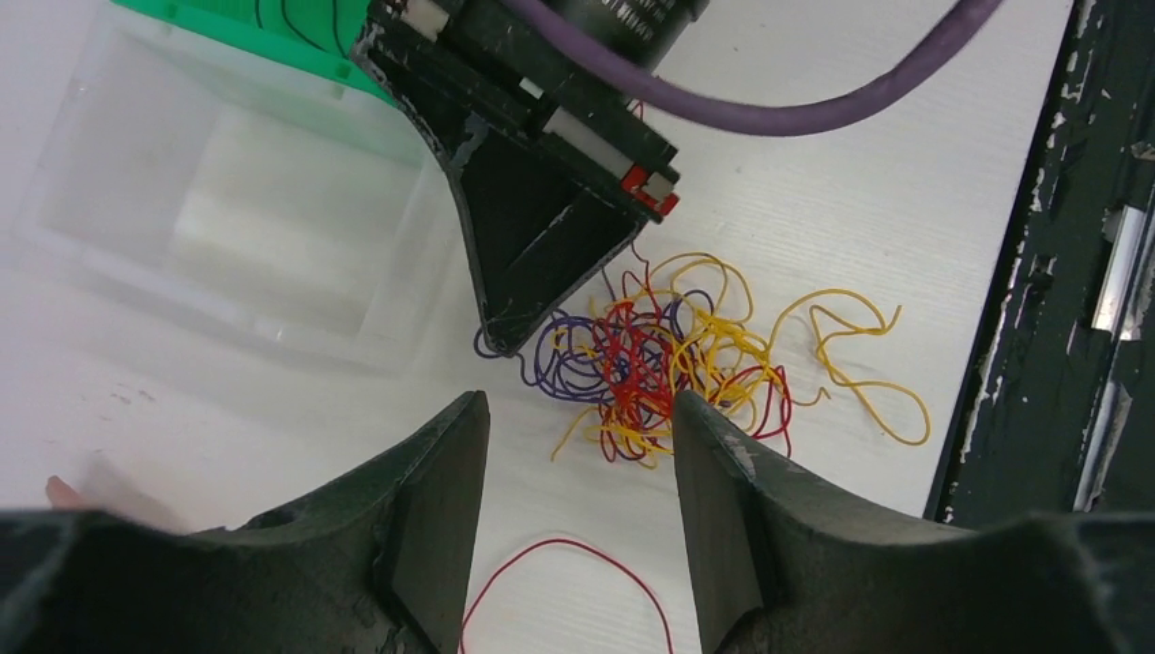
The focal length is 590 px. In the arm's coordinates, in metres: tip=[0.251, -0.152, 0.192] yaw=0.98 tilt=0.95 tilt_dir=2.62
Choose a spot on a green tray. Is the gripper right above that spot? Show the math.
Green tray: pixel (319, 26)
Spot straight below the gripper: (613, 382)
Error right in the image ≈ -0.172 m
Error up in the image ≈ 0.210 m
Image right, in the arm's axes = (cos(yaw), sin(yaw)) = (cos(0.98), sin(0.98)) = (0.557, 0.830)
Image up, in the arm's axes = (-sin(yaw), cos(yaw)) = (-0.830, 0.557)
Move = error right × image right + error up × image up = -0.172 × (0.557, 0.830) + 0.210 × (-0.830, 0.557) = (-0.270, -0.026) m
New position = tip + move = (0.251, -0.152) + (-0.270, -0.026) = (-0.019, -0.178) m
Length of the move = √((-0.270)² + (-0.026)²) = 0.271 m
Lined up (within 0.02 m)? 0.271 ≥ 0.02, so no
